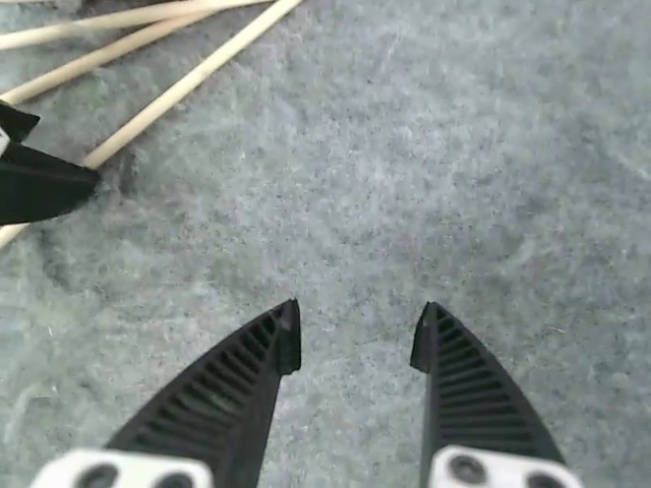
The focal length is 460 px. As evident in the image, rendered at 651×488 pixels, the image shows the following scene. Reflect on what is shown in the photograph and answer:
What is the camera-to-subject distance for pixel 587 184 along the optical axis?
0.572ft

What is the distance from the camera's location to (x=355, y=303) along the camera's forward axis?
0.587 feet

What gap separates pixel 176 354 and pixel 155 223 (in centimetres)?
5.4

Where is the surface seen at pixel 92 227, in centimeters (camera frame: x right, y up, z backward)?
(-10.1, 0.7, -19.1)

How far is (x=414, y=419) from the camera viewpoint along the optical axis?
0.559 feet

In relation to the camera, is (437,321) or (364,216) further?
(364,216)

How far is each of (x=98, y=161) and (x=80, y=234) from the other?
3.2 cm

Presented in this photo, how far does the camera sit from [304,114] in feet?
0.620

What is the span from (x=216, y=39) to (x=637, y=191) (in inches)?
7.05

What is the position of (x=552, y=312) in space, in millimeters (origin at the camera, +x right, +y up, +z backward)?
(80, -25, -171)

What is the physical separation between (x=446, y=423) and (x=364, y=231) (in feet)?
0.337

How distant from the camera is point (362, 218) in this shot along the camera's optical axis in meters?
0.183

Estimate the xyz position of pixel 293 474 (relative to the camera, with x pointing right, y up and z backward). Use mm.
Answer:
(-16, -86, -173)

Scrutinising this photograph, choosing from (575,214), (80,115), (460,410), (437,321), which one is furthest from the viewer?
(80,115)

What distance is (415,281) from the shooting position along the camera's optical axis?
0.583 feet

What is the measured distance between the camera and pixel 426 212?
181 mm

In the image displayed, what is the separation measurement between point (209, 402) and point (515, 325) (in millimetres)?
122

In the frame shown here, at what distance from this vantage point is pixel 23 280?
191 mm

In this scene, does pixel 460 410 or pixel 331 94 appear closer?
pixel 460 410

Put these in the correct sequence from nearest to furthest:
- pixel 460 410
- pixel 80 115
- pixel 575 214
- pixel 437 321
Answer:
pixel 460 410
pixel 437 321
pixel 575 214
pixel 80 115

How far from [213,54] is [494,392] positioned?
0.564ft

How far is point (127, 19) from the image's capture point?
0.198m
